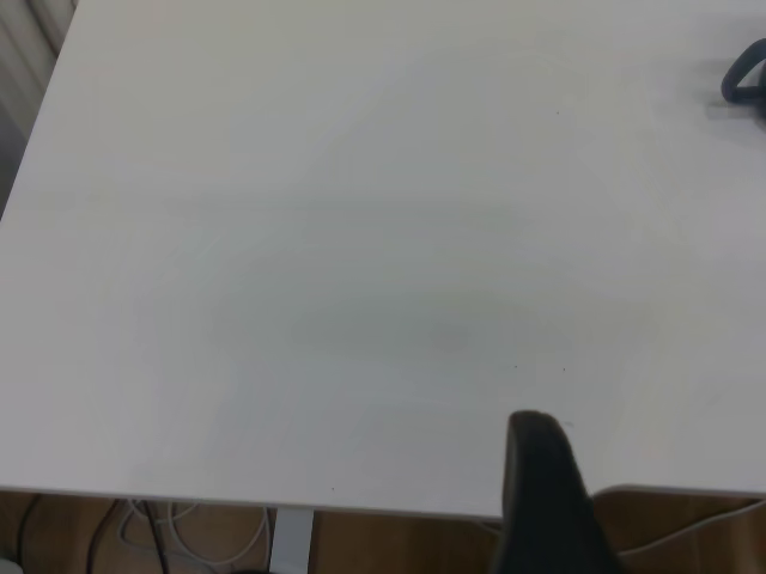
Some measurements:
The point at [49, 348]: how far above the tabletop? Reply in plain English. Measured up from the tabletop, the point at [49, 348] is at 0.0 centimeters.
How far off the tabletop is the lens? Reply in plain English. The lens's height over the tabletop is 46.1 centimeters.
